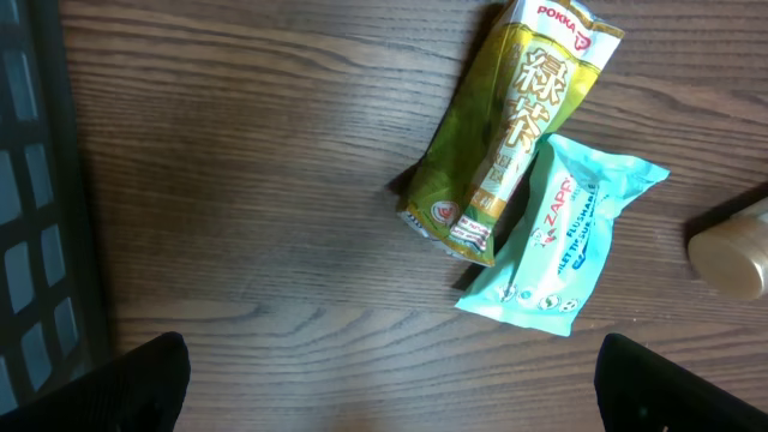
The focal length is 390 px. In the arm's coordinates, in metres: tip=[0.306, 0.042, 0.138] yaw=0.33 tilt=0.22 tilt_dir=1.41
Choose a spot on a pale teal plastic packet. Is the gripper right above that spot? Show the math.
Pale teal plastic packet: pixel (529, 293)
Spot straight below the gripper: (359, 209)
Gap right in the picture ~ 0.101 m
Gap up in the picture ~ -0.046 m
Picture right, in the arm's axes = (cos(yaw), sin(yaw)) = (cos(0.33), sin(0.33)) = (0.946, 0.324)
Picture up, in the arm's axes = (-sin(yaw), cos(yaw)) = (-0.324, 0.946)
Move = gap right * picture right + gap up * picture up = 0.101 * (0.946, 0.324) + (-0.046) * (-0.324, 0.946) = (0.110, -0.011) m
Target = tip + move = (0.306, 0.042) + (0.110, -0.011) = (0.416, 0.031) m
Distance to move = sqrt(0.110**2 + (-0.011)**2) = 0.111 m
Lined up (within 0.02 m)? 0.111 >= 0.02, so no
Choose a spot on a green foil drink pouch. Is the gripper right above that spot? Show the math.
Green foil drink pouch: pixel (547, 48)
Spot straight below the gripper: (359, 209)
Gap right in the picture ~ 0.082 m
Gap up in the picture ~ 0.086 m
Picture right, in the arm's axes = (cos(yaw), sin(yaw)) = (cos(0.33), sin(0.33)) = (0.946, 0.324)
Picture up, in the arm's axes = (-sin(yaw), cos(yaw)) = (-0.324, 0.946)
Move = gap right * picture right + gap up * picture up = 0.082 * (0.946, 0.324) + 0.086 * (-0.324, 0.946) = (0.050, 0.108) m
Target = tip + move = (0.306, 0.042) + (0.050, 0.108) = (0.356, 0.150) m
Distance to move = sqrt(0.050**2 + 0.108**2) = 0.119 m
Lined up (within 0.02 m)? 0.119 >= 0.02, so no
